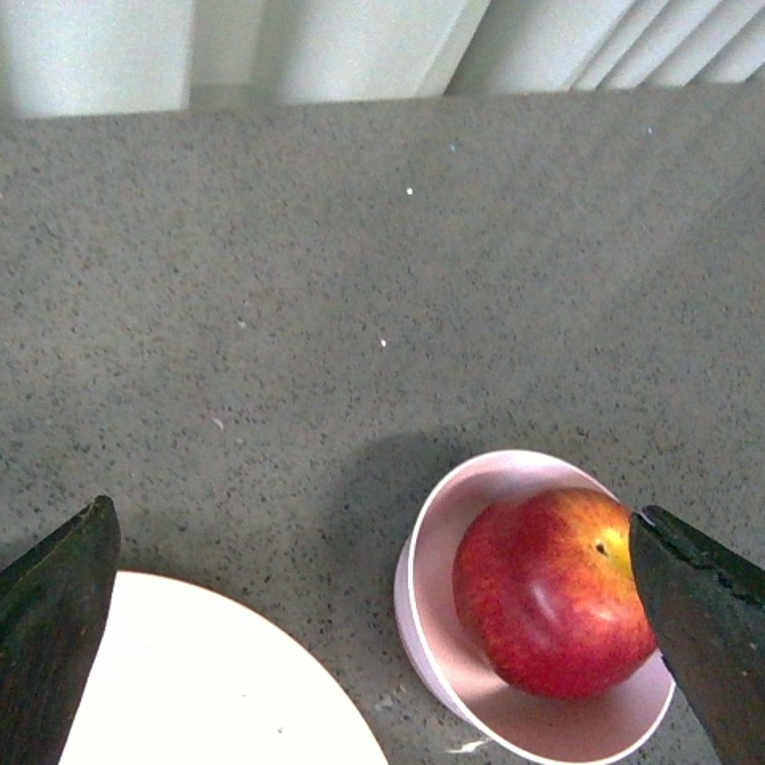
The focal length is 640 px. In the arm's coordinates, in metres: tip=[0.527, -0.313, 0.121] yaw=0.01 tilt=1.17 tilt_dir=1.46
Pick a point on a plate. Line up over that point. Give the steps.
Plate: at (195, 681)
Spot straight below the gripper: (198, 705)
Offset right in the image ~ -0.003 m
Offset up in the image ~ 0.008 m
Image right, in the arm's axes = (cos(yaw), sin(yaw)) = (cos(0.01), sin(0.01)) = (1.000, 0.010)
Image up, in the arm's axes = (-sin(yaw), cos(yaw)) = (-0.010, 1.000)
Move = offset right * image right + offset up * image up = -0.003 * (1.000, 0.010) + 0.008 * (-0.010, 1.000) = (-0.003, 0.008) m
New position = tip + move = (0.527, -0.313) + (-0.003, 0.008) = (0.524, -0.305) m
Distance to move = sqrt((-0.003)**2 + 0.008**2) = 0.009 m
Lined up before the move (within 0.02 m)? 0.009 < 0.02, so yes
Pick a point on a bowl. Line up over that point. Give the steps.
Bowl: at (603, 729)
Spot straight below the gripper: (198, 705)
Offset right in the image ~ 0.144 m
Offset up in the image ~ -0.005 m
Image right, in the arm's axes = (cos(yaw), sin(yaw)) = (cos(0.01), sin(0.01)) = (1.000, 0.010)
Image up, in the arm's axes = (-sin(yaw), cos(yaw)) = (-0.010, 1.000)
Move = offset right * image right + offset up * image up = 0.144 * (1.000, 0.010) + (-0.005) * (-0.010, 1.000) = (0.144, -0.004) m
New position = tip + move = (0.527, -0.313) + (0.144, -0.004) = (0.671, -0.317) m
Distance to move = sqrt(0.144**2 + (-0.004)**2) = 0.144 m
Lined up before the move (within 0.02 m)? 0.144 >= 0.02, so no
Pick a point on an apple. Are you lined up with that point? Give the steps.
Apple: at (545, 598)
Spot straight below the gripper: (198, 705)
Offset right in the image ~ 0.110 m
Offset up in the image ~ 0.032 m
Image right, in the arm's axes = (cos(yaw), sin(yaw)) = (cos(0.01), sin(0.01)) = (1.000, 0.010)
Image up, in the arm's axes = (-sin(yaw), cos(yaw)) = (-0.010, 1.000)
Move = offset right * image right + offset up * image up = 0.110 * (1.000, 0.010) + 0.032 * (-0.010, 1.000) = (0.110, 0.033) m
New position = tip + move = (0.527, -0.313) + (0.110, 0.033) = (0.637, -0.280) m
Distance to move = sqrt(0.110**2 + 0.033**2) = 0.115 m
Lined up (within 0.02 m)? 0.115 >= 0.02, so no
